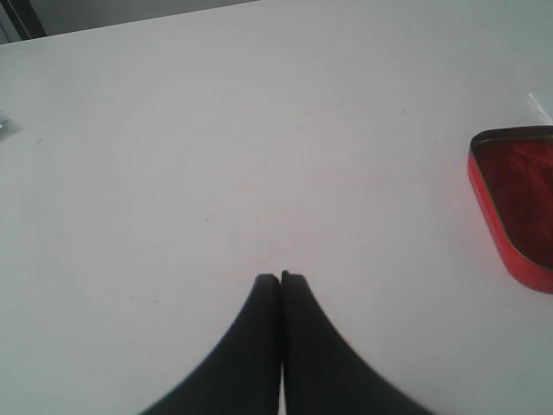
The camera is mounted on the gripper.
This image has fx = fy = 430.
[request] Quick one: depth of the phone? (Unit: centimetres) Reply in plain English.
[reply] I don't see any phone in this image.
[request] What depth would a depth sensor at the camera report for the open red ink tin? (Unit: centimetres) Reply in plain English.
[reply] Relative to the camera, the open red ink tin sits at a depth of 31.8 centimeters.
